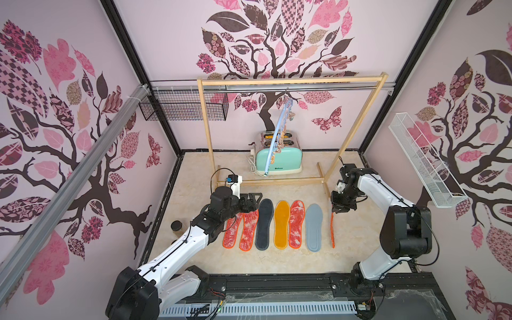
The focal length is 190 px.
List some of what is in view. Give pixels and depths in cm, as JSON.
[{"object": "black wire basket", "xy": [177, 109], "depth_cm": 107.6}, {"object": "white wire shelf", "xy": [440, 184], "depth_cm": 68.2}]
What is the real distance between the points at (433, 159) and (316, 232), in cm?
55.6
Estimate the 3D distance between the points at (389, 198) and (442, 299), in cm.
57.6
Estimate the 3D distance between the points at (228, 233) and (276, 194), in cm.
31.3
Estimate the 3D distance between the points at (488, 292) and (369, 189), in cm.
47.3
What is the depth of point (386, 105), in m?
1.008
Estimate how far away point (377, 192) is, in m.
0.566
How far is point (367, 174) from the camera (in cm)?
64.3
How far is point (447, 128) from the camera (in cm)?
70.9
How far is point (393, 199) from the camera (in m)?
0.516
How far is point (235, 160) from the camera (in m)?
1.212
